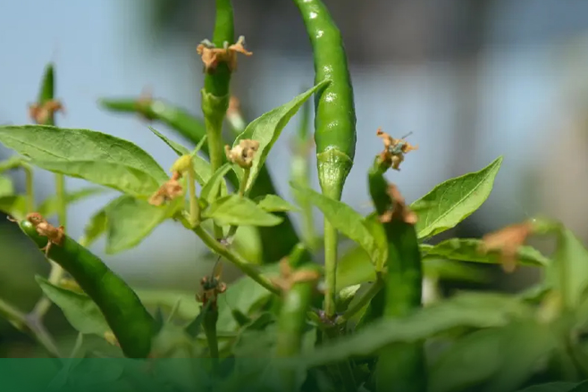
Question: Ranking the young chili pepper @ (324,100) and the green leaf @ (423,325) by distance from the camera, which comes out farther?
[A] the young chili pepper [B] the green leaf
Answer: A

